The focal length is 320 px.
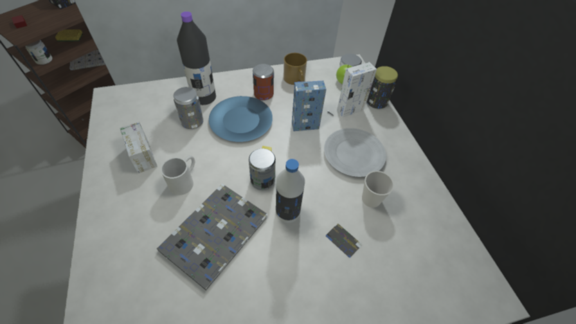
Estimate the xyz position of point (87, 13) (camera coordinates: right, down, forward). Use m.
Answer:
(-0.759, -0.562, 1.226)

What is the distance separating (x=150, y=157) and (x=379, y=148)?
2.314ft

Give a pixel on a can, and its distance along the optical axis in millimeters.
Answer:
[263,81], 1102 millimeters

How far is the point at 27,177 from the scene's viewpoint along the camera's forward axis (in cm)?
191.1

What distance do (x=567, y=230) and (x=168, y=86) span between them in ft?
4.127

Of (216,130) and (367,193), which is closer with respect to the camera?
(367,193)

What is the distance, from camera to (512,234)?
0.900 meters

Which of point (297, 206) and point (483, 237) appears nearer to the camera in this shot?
point (297, 206)

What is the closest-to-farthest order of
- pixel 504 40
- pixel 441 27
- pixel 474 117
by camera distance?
pixel 504 40
pixel 474 117
pixel 441 27

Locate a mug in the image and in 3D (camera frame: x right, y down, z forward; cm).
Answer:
(294, 71), at (2.5, -33.1, 118.5)

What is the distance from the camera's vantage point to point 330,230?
880 mm

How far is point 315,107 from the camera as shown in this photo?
3.333ft

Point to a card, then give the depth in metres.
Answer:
(343, 240), 0.863 metres

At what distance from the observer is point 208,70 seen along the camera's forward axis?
1.057m

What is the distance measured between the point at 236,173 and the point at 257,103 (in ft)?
0.973

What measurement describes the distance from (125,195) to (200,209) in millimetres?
229

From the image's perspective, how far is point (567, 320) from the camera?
156.4cm

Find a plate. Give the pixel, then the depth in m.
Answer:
(355, 152), 1.044 m

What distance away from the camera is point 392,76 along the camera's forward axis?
107.9 cm

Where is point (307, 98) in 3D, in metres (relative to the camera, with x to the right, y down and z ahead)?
(0.059, -0.192, 0.980)

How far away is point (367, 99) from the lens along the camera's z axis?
1176 millimetres
